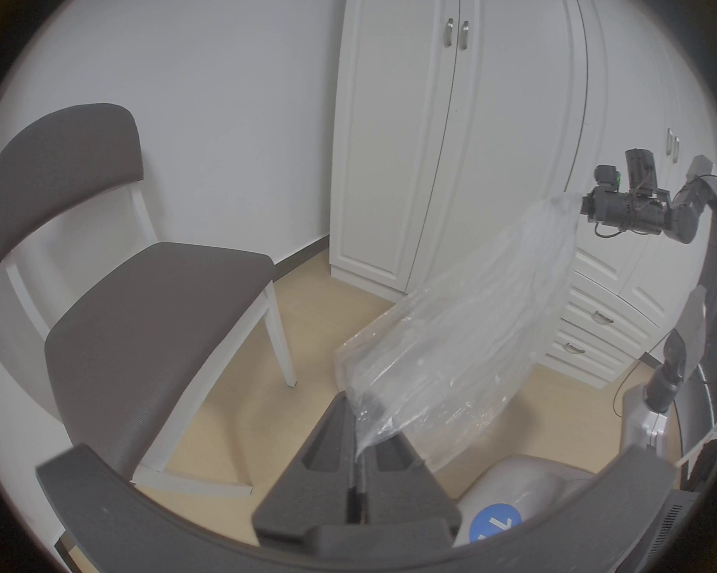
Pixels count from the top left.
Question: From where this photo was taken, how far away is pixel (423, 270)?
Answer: 76.5 cm

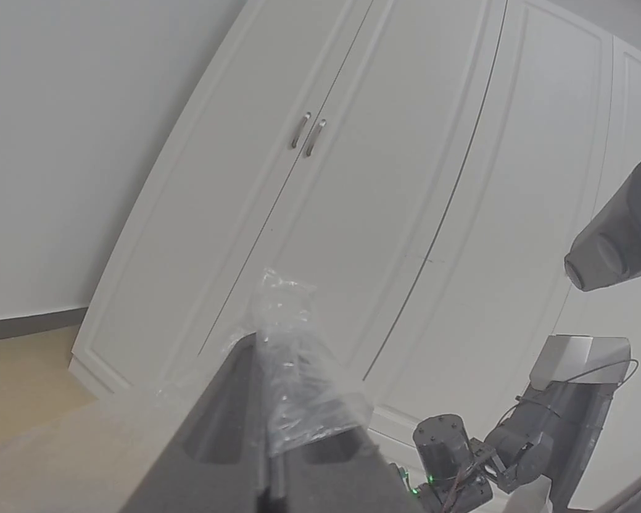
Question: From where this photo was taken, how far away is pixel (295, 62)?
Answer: 78.8 cm

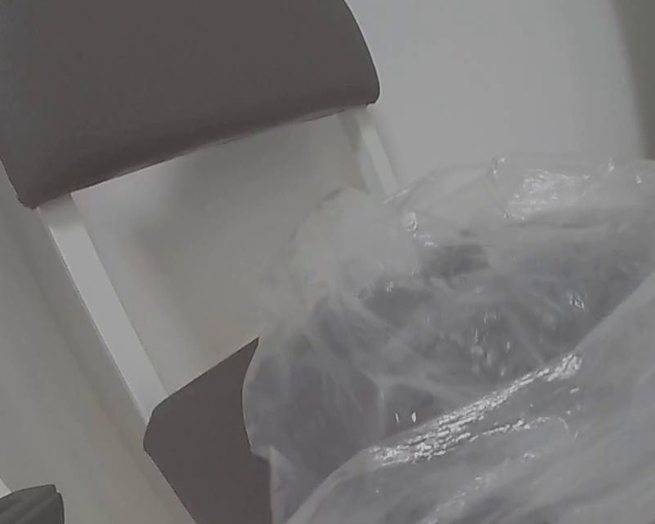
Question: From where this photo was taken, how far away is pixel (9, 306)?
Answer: 30.5 cm

